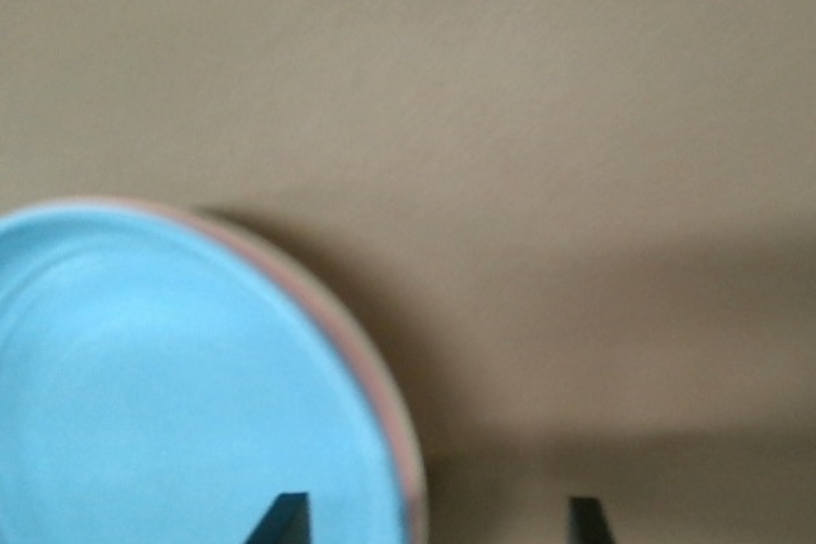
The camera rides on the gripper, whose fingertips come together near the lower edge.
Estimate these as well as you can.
Tool tip moves 2 inches along its heading. Still short of the blue plate at (135, 424) afterwards?
Answer: Yes.
Quick one: lateral offset from the jaws to the blue plate at (135, 424)?
Answer: 4.7 inches left.
